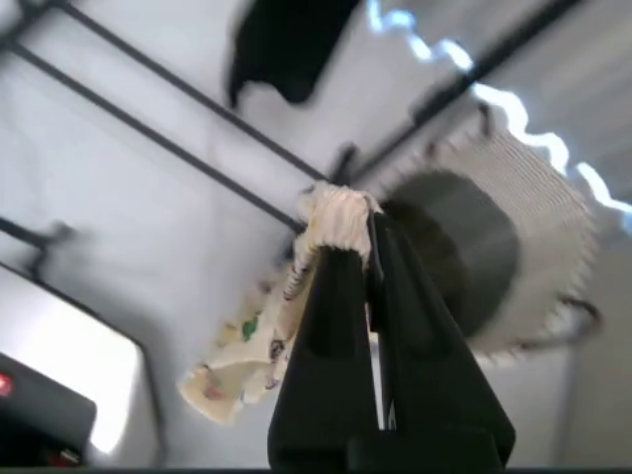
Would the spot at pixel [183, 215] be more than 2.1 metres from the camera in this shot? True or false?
False.

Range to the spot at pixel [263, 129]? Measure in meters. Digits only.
1.023

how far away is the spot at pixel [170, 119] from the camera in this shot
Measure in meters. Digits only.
0.949

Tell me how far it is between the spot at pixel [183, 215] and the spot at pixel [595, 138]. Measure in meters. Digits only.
1.123

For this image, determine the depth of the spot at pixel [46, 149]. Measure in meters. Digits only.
0.841

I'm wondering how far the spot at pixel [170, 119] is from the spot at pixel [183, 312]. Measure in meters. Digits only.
0.426

